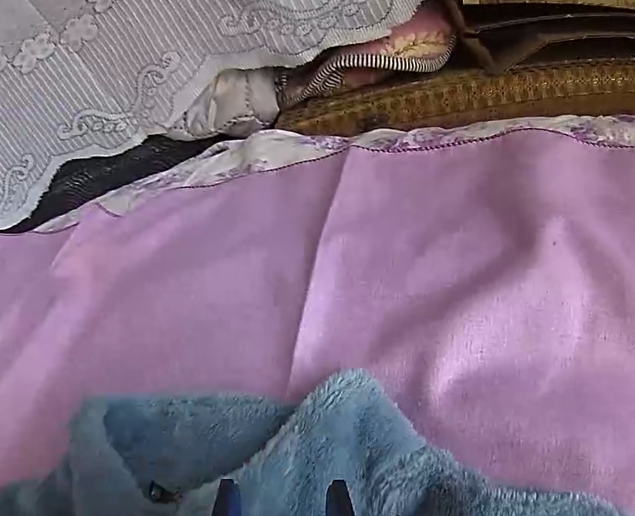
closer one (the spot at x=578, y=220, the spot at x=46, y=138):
the spot at x=578, y=220
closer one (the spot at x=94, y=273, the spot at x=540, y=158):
the spot at x=540, y=158
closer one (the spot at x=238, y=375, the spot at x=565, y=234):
the spot at x=565, y=234
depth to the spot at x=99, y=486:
15.3 cm
